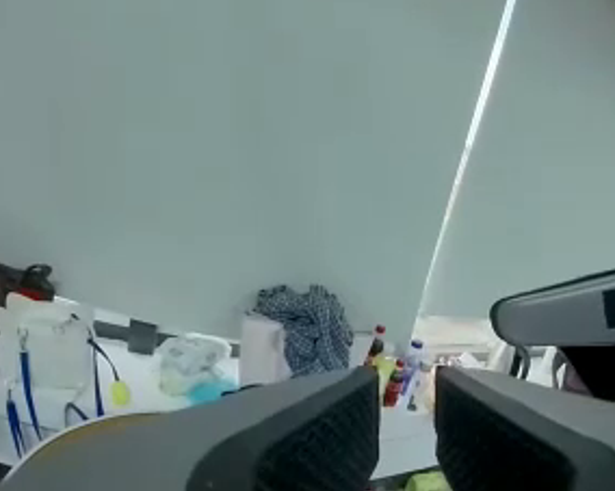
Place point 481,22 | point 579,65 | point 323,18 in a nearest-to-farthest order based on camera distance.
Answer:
point 323,18 < point 481,22 < point 579,65

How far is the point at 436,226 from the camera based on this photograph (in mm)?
1015

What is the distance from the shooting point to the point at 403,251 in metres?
1.01

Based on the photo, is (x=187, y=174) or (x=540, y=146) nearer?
(x=187, y=174)

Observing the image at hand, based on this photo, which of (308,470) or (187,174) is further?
(187,174)

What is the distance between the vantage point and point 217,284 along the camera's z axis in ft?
3.01

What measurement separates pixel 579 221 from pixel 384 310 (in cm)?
113.8

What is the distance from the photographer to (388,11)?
79.1 centimetres

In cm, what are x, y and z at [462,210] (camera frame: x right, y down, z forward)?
(52.8, -11.4, 103.4)

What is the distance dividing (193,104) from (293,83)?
0.842 feet

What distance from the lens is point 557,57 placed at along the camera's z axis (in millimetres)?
952

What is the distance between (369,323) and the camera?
3.437 feet

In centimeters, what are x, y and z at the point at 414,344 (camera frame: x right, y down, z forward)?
(33.8, 33.8, 102.9)

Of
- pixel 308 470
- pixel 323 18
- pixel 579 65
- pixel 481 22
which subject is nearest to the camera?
pixel 308 470

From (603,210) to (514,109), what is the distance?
952mm

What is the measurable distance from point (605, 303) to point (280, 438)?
6.31 inches

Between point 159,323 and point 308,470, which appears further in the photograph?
point 159,323

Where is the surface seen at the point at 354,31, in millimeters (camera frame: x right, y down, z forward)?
(101, -594, 793)

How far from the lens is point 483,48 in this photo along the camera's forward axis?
87.6 cm

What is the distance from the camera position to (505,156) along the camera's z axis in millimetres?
1020

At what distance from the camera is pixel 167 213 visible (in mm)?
843

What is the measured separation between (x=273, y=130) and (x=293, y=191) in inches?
6.61

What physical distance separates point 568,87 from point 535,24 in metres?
0.33
